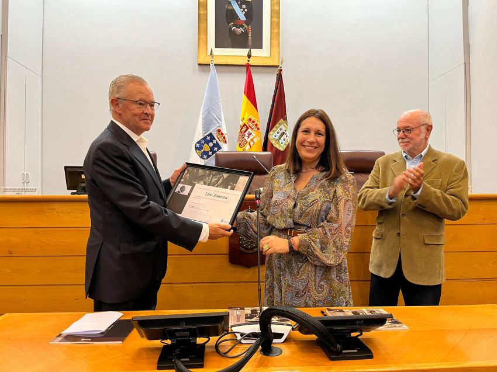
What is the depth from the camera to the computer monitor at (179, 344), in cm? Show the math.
Opposite edges: (133, 326), (229, 321)
True size parallel to the image plane ≈ 23.1 cm
Size in pixels = √((229 - 133)² + (326 - 321)²) = 96 px
Focal length ≈ 400 px
Depth = focal length · true size / size in pixels = 400 · 23.1 / 96 = 96.2 cm
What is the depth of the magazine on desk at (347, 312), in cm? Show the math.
Opposite edges: (321, 311), (408, 328)
True size parallel to the image plane ≈ 28.1 cm
Size in pixels = √((408 - 321)² + (328 - 311)²) = 89 px
Depth = focal length · true size / size in pixels = 400 · 28.1 / 89 = 126.3 cm
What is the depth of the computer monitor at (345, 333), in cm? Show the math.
Opposite edges: (315, 318), (391, 315)
True size parallel to the image plane ≈ 18.9 cm
Size in pixels = √((391 - 315)² + (318 - 315)²) = 76 px
Depth = focal length · true size / size in pixels = 400 · 18.9 / 76 = 99.5 cm
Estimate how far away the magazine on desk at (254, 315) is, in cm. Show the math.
Opposite edges: (229, 321), (289, 320)
True size parallel to the image plane ≈ 19.9 cm
Size in pixels = √((289 - 229)² + (321 - 320)²) = 60 px
Depth = focal length · true size / size in pixels = 400 · 19.9 / 60 = 132.7 cm
